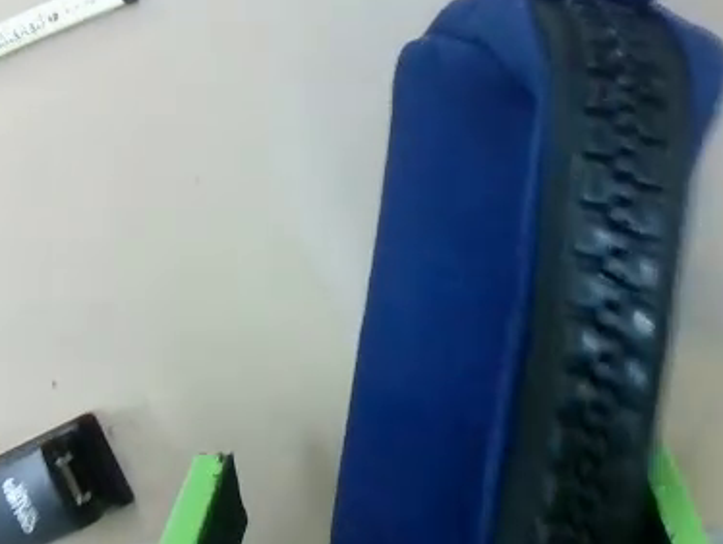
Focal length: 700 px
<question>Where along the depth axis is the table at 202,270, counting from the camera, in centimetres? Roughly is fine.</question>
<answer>around 21 centimetres</answer>
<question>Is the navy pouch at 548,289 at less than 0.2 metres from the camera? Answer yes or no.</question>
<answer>yes</answer>
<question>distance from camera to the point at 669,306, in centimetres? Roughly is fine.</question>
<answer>around 10 centimetres</answer>
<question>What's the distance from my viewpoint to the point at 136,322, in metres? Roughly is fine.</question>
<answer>around 0.21 metres</answer>
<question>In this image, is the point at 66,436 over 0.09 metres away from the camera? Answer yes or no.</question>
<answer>yes</answer>
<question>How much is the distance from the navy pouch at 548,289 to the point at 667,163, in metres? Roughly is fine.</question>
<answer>around 0.03 metres</answer>
